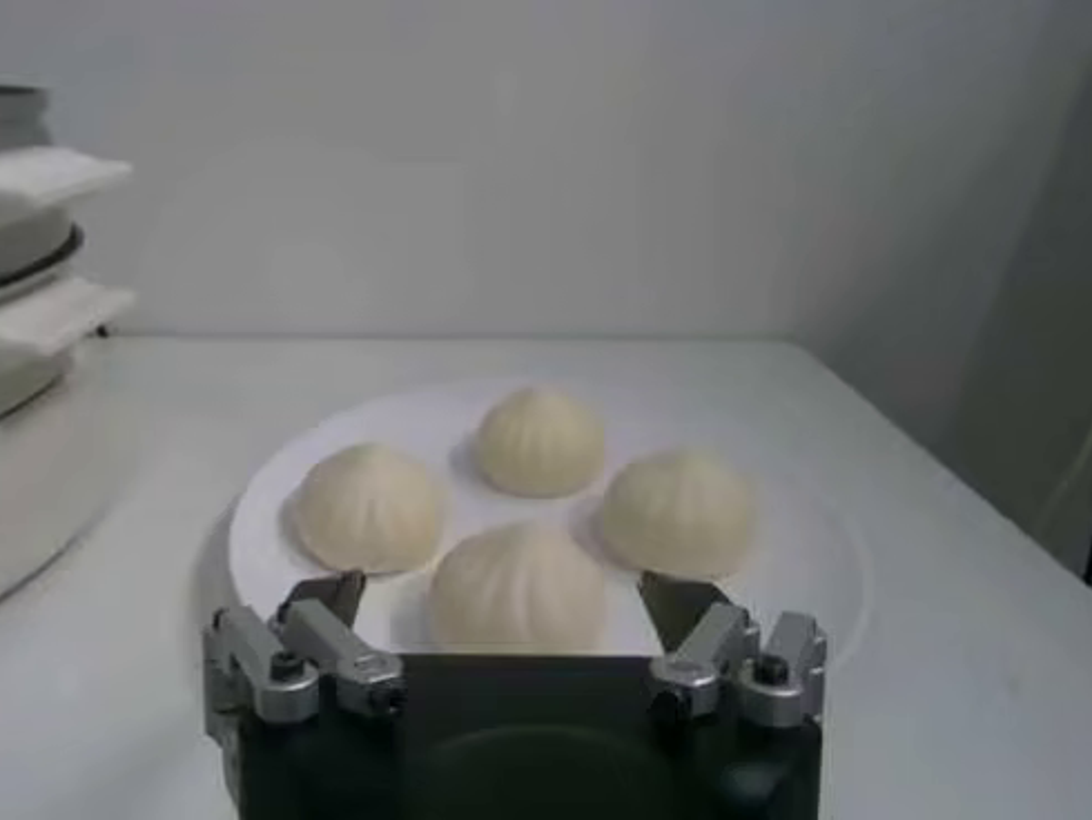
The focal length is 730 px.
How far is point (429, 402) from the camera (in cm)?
51.0
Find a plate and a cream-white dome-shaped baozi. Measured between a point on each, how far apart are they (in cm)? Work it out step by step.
Plate: pixel (805, 573), depth ≈ 36.4 cm
Cream-white dome-shaped baozi: pixel (368, 502), depth ≈ 35.2 cm
Gap in the image plane ≈ 22.0 cm
Depth gap = 36.4 - 35.2 = 1.2 cm
Total distance = sqrt(gap in the image plane^2 + depth gap^2) = sqrt(22.0^2 + 1.2^2) = 22.0 cm
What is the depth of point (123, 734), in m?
0.293
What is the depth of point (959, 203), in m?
0.601
